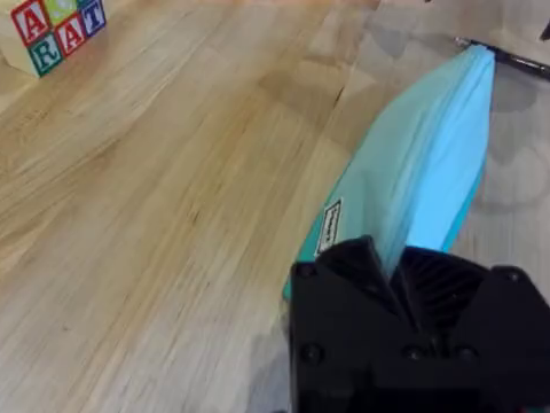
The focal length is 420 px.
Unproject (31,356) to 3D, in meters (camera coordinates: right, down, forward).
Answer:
(-0.133, 0.081, 0.230)

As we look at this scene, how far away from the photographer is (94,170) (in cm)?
30.2

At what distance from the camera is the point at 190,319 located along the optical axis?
24.8 centimetres

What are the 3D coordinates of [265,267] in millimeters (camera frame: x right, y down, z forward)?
(-6, 40, 271)

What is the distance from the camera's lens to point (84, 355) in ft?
0.76

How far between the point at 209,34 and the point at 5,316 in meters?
0.29

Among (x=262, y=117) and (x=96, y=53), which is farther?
(x=96, y=53)

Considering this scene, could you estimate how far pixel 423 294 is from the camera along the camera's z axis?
13.2 centimetres

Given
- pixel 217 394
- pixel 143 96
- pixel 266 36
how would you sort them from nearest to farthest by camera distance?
pixel 217 394 → pixel 143 96 → pixel 266 36

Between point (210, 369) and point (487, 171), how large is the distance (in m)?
0.26

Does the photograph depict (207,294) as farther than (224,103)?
No

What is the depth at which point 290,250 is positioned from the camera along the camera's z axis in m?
0.28

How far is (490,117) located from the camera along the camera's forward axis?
374 mm

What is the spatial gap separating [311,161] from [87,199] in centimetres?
16.3

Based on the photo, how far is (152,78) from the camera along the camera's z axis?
36.1 cm

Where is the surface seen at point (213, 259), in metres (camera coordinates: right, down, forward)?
(-0.040, 0.035, 0.271)

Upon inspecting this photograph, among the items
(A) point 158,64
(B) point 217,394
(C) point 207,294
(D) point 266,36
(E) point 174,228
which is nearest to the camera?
(B) point 217,394

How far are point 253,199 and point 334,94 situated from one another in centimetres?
13.6

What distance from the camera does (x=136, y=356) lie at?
0.769 feet

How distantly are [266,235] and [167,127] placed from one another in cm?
12.2

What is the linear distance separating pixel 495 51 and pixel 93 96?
391mm

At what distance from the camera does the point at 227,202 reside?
297 millimetres

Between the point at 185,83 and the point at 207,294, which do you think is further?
the point at 185,83
